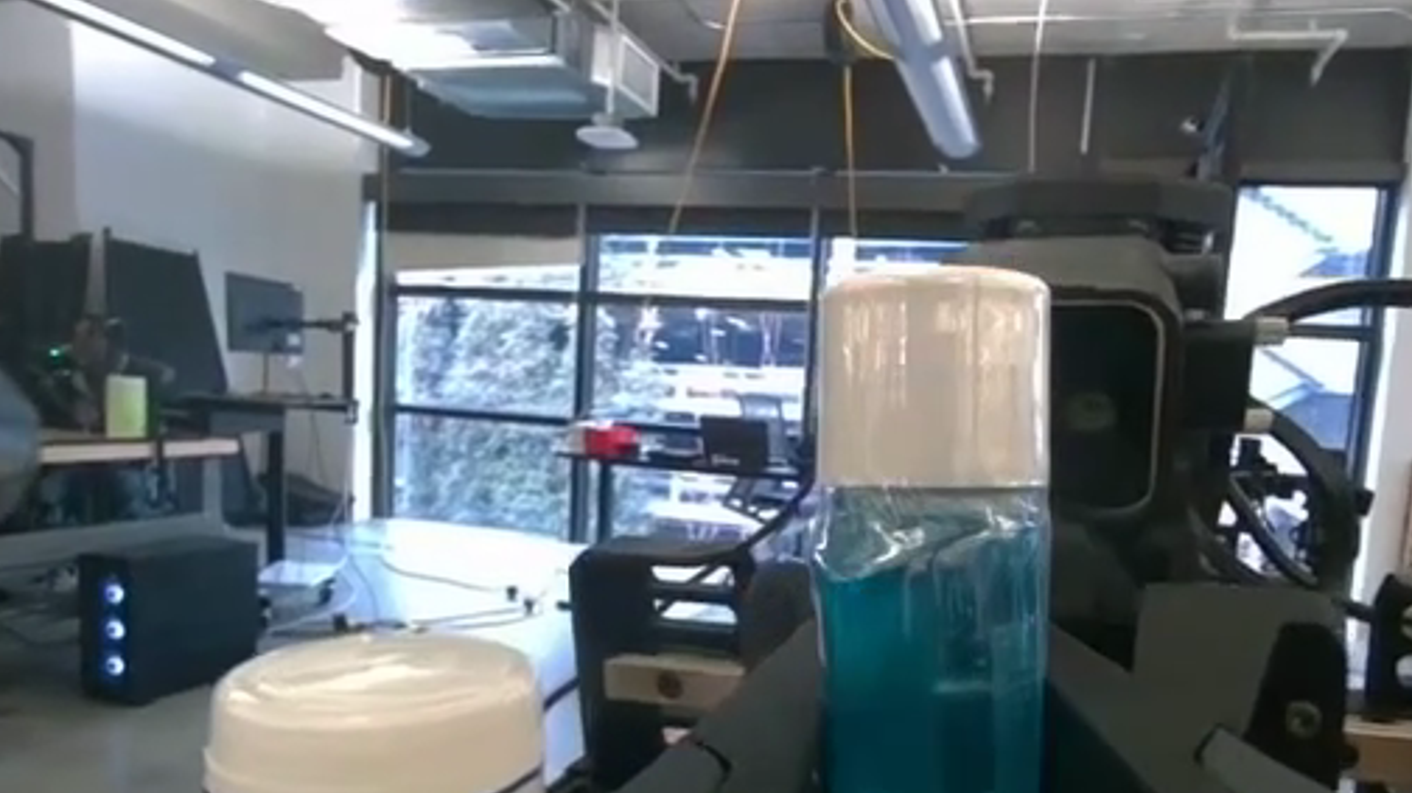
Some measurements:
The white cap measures 2 cm across.
